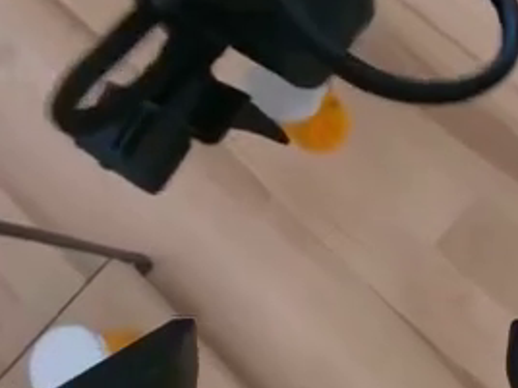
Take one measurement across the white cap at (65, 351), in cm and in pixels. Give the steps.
Real span ~ 4.1 cm
Edge pixels: (30, 375), (93, 333)
Span in the image = sqrt((93 - 30)**2 + (375 - 333)**2) = 76 px
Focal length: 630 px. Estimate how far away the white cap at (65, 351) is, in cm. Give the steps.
Depth = focal length * real span / span in the image = 630 * 4.1 / 76 = 34.0 cm
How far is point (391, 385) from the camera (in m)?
0.406
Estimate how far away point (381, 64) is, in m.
0.436
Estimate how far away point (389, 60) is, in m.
0.435
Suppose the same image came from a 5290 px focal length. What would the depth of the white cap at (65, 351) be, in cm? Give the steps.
Depth = focal length * real span / span in the image = 5290 * 4.1 / 76 = 285.4 cm
